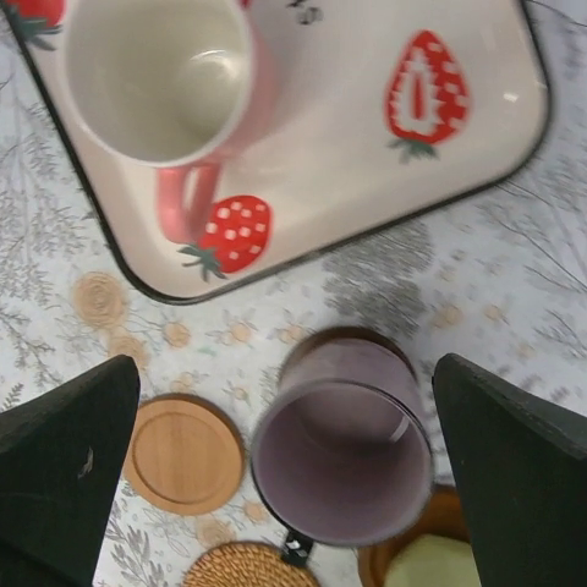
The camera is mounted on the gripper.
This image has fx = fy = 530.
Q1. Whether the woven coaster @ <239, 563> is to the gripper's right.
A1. no

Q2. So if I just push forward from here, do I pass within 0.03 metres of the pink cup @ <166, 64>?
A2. no

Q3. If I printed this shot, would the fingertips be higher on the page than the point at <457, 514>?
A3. Yes.

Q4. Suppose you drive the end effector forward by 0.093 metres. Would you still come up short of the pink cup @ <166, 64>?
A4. yes

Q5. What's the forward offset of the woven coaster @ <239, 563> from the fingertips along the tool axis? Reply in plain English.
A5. Something like 0.016 metres.

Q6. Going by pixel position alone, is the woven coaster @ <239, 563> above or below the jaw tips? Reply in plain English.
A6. The woven coaster @ <239, 563> appears below the jaw tips in the image.

